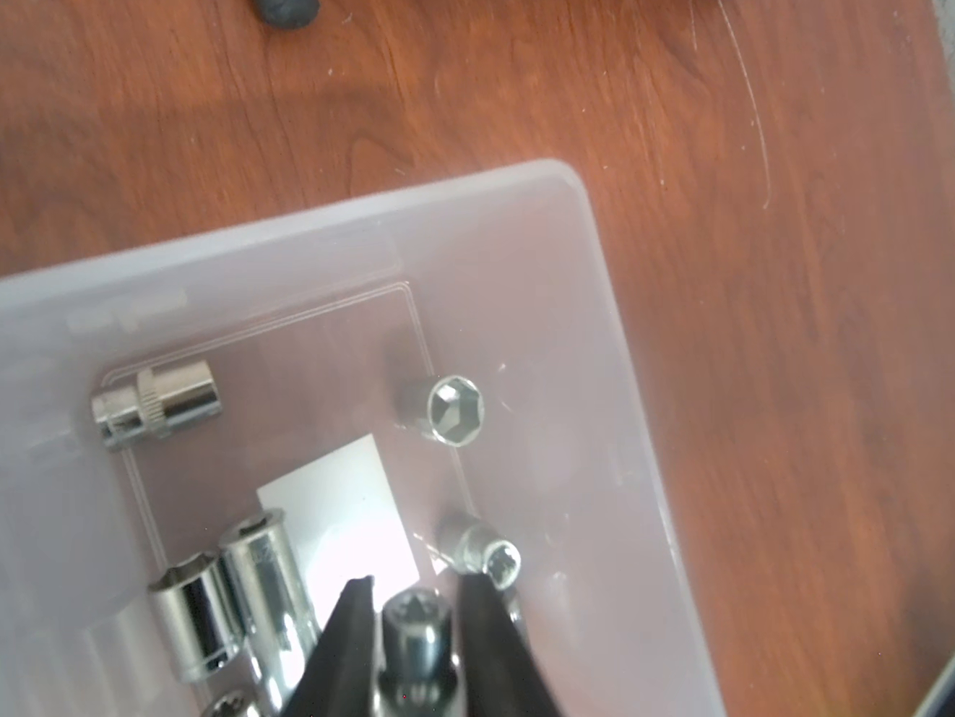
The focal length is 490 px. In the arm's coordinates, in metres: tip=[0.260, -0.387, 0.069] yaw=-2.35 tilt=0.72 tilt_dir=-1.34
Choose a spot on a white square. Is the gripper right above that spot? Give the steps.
White square: pixel (339, 507)
Going straight down, the gripper lands at: (347, 518)
Offset right in the image ≈ -0.003 m
Offset up in the image ≈ 0.003 m
Image right, in the arm's axes = (cos(yaw), sin(yaw)) = (cos(-2.35), sin(-2.35)) = (-0.703, -0.711)
Image up, in the arm's axes = (-sin(yaw), cos(yaw)) = (0.711, -0.703)
Move = offset right × image right + offset up × image up = -0.003 × (-0.703, -0.711) + 0.003 × (0.711, -0.703) = (0.004, 0.000) m
New position = tip + move = (0.260, -0.387) + (0.004, 0.000) = (0.264, -0.387) m
Length of the move = √(0.004² + 0.000²) = 0.004 m
Lined up (within 0.02 m)? 0.004 < 0.02, so yes
